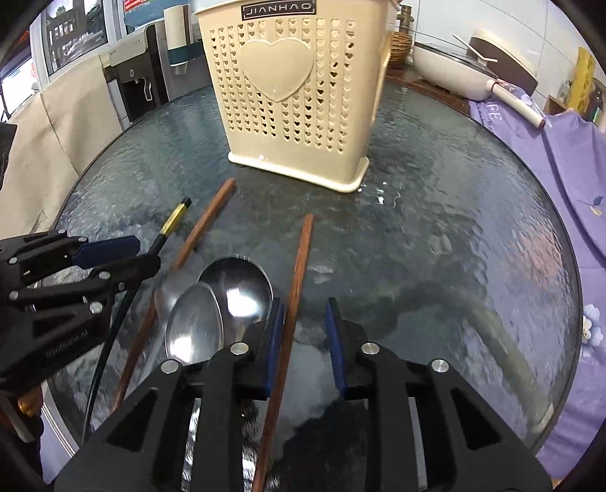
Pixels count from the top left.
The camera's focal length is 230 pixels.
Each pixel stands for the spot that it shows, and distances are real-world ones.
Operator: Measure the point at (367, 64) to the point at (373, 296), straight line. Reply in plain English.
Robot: Roughly 5.6 inches.
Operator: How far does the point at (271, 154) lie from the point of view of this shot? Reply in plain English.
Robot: 7.7 inches, roughly.
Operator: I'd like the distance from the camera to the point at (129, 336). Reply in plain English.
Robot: The point at (129, 336) sits about 4.6 inches away.
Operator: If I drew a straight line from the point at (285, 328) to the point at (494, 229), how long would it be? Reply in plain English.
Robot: That's roughly 8.4 inches.
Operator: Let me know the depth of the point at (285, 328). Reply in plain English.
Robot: 5.0 inches, roughly.
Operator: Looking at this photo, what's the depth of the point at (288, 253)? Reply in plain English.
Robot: Looks like 6.2 inches.
